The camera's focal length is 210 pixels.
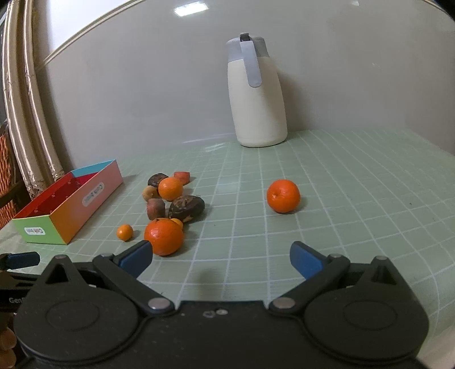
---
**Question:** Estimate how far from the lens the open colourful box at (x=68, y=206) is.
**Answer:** About 281mm from the camera.

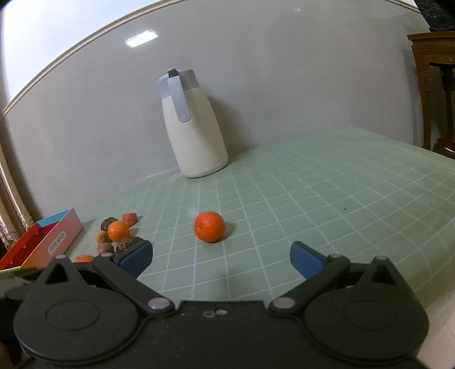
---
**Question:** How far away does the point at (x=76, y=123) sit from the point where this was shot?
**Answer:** Maybe 560mm.

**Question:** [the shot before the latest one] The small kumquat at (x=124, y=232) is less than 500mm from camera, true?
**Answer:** yes

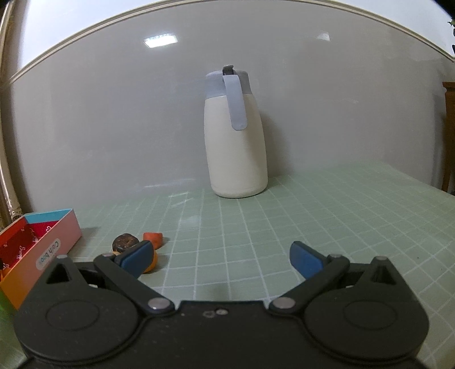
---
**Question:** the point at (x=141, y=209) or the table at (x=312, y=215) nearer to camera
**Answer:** The table at (x=312, y=215) is closest.

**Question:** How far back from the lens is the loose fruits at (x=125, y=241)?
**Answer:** 273mm.

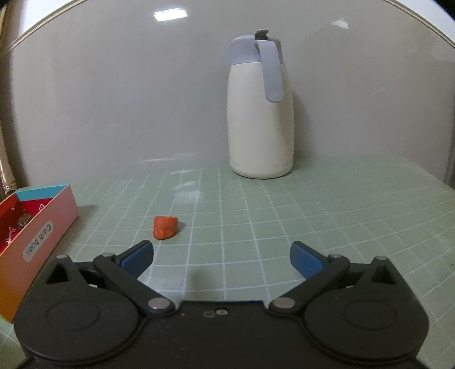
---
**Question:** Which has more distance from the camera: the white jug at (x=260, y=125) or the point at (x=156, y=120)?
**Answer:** The point at (x=156, y=120) is deeper.

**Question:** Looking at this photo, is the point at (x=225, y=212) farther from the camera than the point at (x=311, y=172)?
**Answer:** no

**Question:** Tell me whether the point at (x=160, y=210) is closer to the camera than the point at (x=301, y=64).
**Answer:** yes

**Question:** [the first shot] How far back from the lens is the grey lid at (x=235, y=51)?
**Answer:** Close to 389mm.

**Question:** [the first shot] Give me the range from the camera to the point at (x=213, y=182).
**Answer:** Around 361mm.

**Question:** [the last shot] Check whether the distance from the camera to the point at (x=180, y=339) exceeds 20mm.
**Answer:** yes

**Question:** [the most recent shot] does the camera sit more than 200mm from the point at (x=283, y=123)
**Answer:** yes

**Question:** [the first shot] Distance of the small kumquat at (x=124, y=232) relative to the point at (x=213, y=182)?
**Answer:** 172mm

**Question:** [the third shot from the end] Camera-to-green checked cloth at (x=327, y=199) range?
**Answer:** 267mm.

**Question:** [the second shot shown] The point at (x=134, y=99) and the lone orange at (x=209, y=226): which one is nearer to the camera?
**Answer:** I'd say the lone orange at (x=209, y=226).

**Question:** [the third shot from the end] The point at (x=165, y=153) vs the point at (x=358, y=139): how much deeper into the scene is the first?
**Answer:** The gap is 177mm.

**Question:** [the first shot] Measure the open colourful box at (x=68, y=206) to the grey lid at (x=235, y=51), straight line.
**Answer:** It comes to 450mm.

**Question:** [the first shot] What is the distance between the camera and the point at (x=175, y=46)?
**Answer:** It's 498mm away.

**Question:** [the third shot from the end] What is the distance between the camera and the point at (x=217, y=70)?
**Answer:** About 526mm.

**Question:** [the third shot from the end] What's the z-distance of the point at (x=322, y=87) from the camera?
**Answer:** Close to 546mm.

